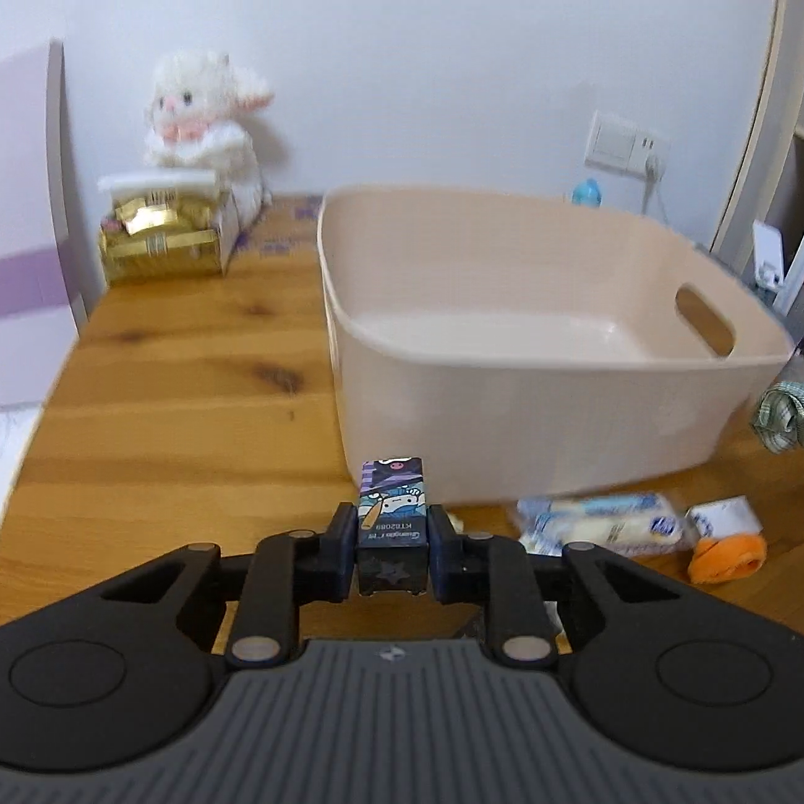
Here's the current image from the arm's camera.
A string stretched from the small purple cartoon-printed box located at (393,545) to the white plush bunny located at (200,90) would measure 52.1 centimeters.
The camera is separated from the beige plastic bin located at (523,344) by 37.6 centimeters.
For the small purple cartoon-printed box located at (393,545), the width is 1.8 centimeters.
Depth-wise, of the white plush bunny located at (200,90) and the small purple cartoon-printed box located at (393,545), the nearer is the small purple cartoon-printed box.
